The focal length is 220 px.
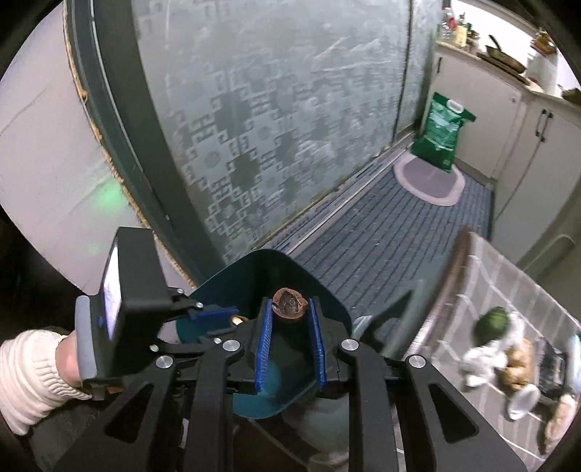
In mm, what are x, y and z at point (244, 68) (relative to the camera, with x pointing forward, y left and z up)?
(252, 68, 265)

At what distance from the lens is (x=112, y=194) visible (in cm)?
19.1

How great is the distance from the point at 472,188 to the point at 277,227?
3.789ft

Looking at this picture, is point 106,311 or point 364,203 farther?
point 364,203

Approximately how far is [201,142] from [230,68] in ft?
0.402

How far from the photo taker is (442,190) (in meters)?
0.892

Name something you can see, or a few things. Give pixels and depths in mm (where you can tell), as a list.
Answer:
- cluttered counter (498, 58)
- frosted patterned sliding door (276, 120): 367 mm

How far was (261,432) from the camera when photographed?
1.298ft

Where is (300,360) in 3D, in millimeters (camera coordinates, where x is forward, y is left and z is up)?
(500, -25, -287)

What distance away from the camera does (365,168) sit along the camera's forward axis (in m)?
0.784

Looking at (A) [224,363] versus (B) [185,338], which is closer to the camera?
(A) [224,363]

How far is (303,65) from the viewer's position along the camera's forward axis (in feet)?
1.040

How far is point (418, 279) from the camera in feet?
0.824

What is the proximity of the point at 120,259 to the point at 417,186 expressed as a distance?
1104 mm

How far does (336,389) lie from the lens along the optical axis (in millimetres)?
65

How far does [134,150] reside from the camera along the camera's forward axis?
0.207 metres

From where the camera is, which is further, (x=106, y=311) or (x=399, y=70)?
(x=399, y=70)

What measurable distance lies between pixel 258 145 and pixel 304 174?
184 millimetres
